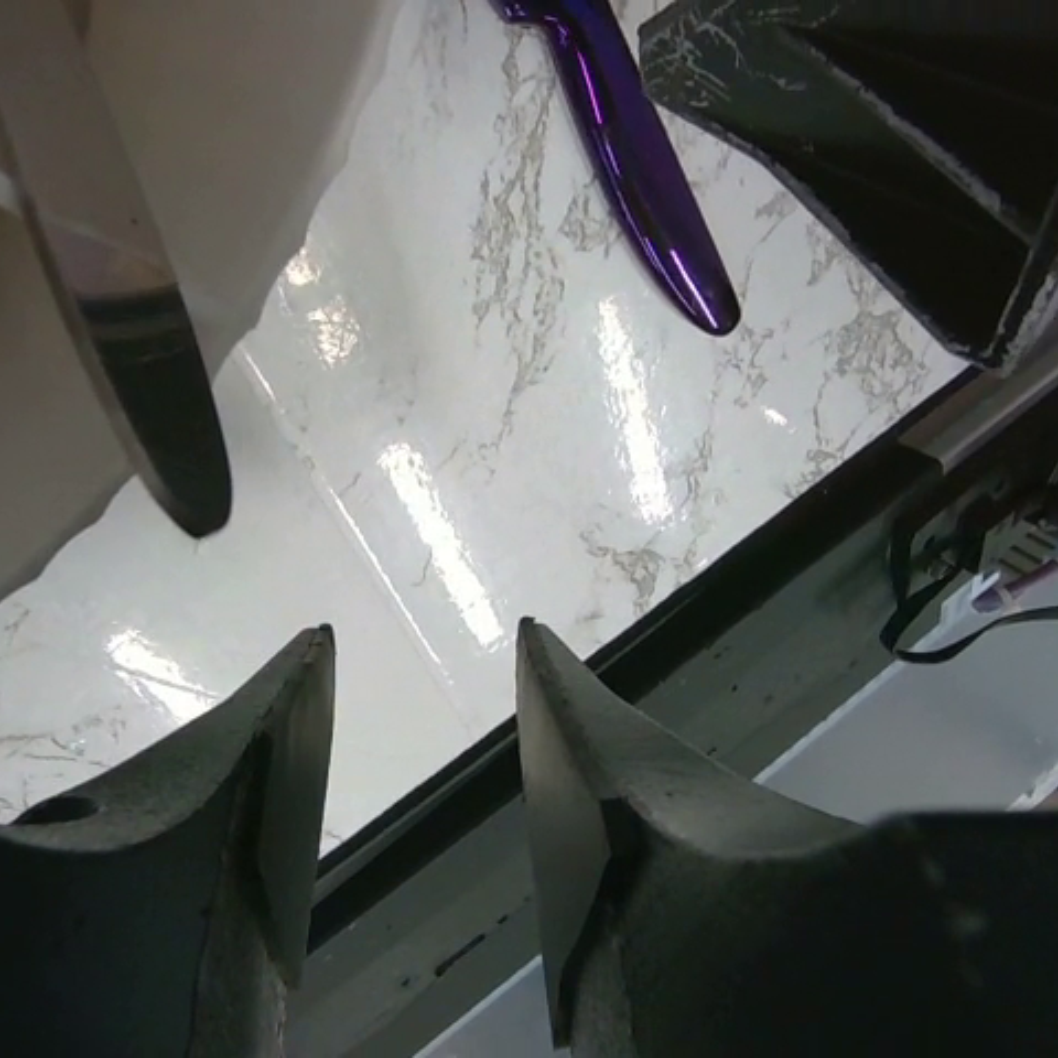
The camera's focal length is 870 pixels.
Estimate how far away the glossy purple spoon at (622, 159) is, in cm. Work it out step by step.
True size: about 1.6 cm
Endpoints: (599, 173), (666, 134)
Size in pixels = sqrt((666 - 599)^2 + (173 - 134)^2) = 78 px
Depth = focal length * true size / size in pixels = 870 * 1.6 / 78 = 17.8 cm
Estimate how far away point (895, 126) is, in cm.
11.0
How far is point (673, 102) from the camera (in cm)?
14.5
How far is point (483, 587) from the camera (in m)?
0.23
